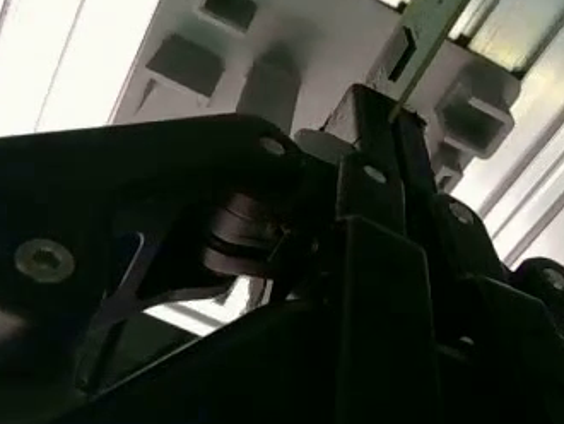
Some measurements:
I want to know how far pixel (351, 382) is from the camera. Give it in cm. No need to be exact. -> 7 cm
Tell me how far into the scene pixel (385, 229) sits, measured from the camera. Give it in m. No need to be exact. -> 0.10 m
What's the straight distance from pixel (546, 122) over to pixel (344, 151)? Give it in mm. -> 315 mm
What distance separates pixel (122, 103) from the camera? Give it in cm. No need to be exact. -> 41 cm
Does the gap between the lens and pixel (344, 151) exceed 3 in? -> Yes
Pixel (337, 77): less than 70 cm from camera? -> Yes
